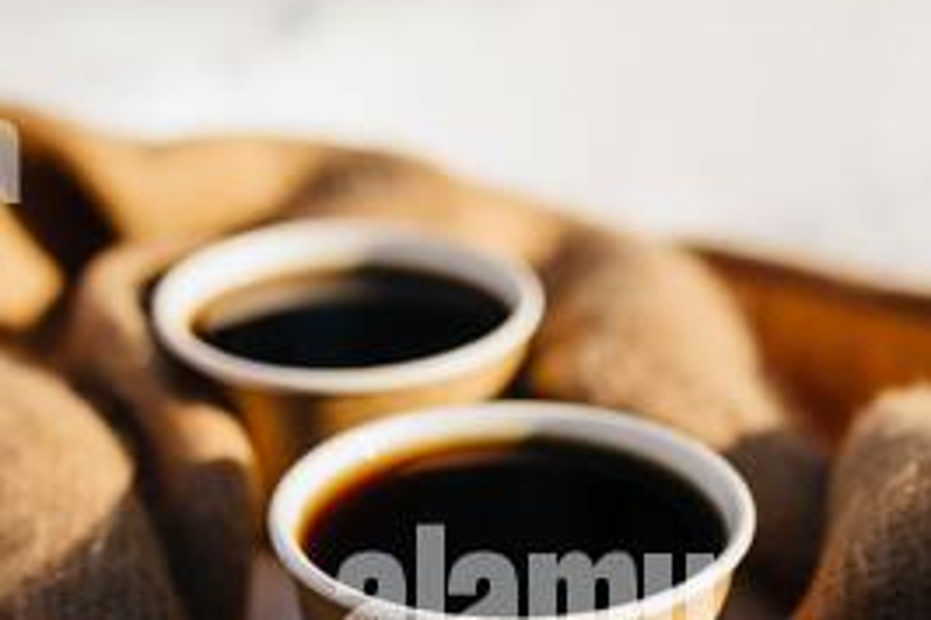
The distance of the black coffee at column 519, row 523 from the cup rim at column 509, row 429 is about 2.2cm.
The distance between the lens and the black coffee at column 519, row 523 is 54.2cm.
From the lens, the cup of coffee at column 512, row 604 is about 51.2cm away.
In camera coordinates, the cup rim at column 509, row 429 has a depth of 55.5cm.
Relative to the camera, the second coffee cup at column 344, row 327 sits at a depth of 62.4cm.
The scene depth at pixel column 796, row 551 is 59.5cm.
From where the picture was taken, pixel column 82, row 618 is about 54.2cm away.
Pixel column 876, row 345 has a depth from the camera of 69.1cm.
